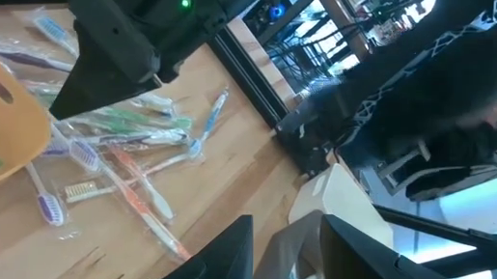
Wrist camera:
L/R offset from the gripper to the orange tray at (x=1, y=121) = 23 cm to the left.
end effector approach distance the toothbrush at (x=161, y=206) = 23 cm.
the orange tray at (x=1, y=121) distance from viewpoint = 26 cm.
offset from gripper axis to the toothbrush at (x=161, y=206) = 13 cm to the left, 11 cm down.
